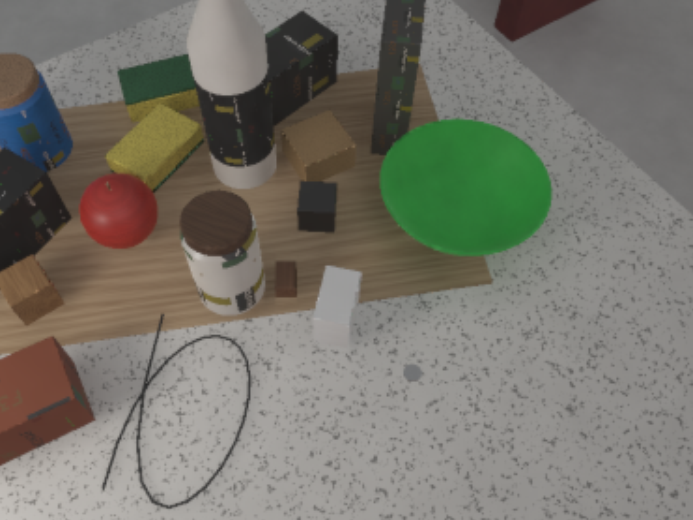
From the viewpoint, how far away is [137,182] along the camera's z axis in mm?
717

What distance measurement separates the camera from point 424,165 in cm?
80.3

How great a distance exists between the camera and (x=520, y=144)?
780mm

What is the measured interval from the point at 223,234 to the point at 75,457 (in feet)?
0.838

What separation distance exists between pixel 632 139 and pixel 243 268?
1.352 metres

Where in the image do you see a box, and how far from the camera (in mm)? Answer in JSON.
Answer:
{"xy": [337, 305], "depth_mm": 662}

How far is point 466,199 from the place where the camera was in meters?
0.793

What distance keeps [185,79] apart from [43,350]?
0.386 m

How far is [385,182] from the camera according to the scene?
755 mm

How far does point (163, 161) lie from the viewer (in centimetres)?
77.8

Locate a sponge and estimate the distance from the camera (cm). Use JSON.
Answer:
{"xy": [155, 146], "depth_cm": 78.8}

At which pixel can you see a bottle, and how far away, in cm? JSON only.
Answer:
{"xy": [230, 66], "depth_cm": 64.0}

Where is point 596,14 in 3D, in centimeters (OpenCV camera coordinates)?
(68.2, -67.2, 193.6)

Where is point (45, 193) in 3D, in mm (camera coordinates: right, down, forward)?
(-320, -71, 711)

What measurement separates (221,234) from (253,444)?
7.93 inches

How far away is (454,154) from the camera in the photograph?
0.809 meters

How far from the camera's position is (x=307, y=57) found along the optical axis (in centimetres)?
80.9
